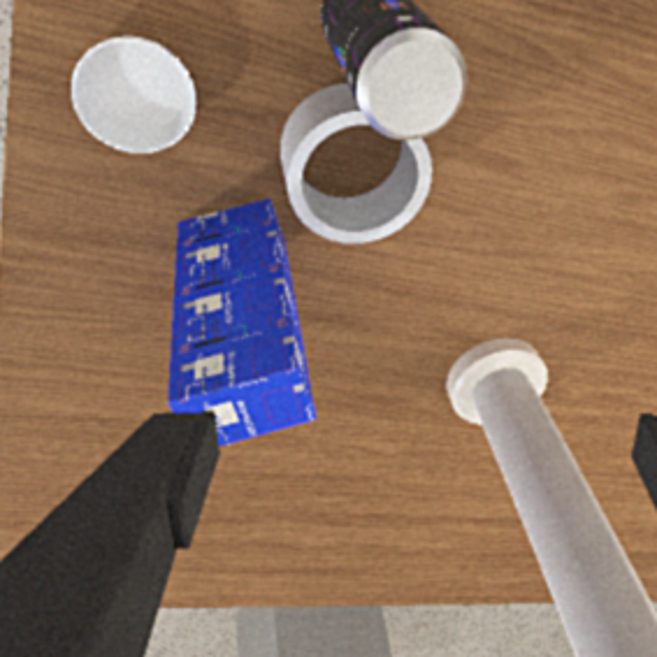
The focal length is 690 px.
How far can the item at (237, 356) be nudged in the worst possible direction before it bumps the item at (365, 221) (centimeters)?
2 centimeters

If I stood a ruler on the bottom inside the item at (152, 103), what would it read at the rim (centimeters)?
2 centimeters

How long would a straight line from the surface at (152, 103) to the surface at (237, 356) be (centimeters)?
18 centimeters

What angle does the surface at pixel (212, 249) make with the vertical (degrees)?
0°

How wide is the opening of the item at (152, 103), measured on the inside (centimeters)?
7 centimeters

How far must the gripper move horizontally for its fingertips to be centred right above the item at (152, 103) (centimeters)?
11 centimeters

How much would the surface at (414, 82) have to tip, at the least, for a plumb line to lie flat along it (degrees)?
90°

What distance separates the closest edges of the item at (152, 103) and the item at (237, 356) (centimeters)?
6 centimeters

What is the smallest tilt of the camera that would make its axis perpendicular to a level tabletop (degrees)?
40°

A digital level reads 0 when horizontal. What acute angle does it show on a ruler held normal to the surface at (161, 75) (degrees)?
90°

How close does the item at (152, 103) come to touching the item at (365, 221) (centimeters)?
6 centimeters

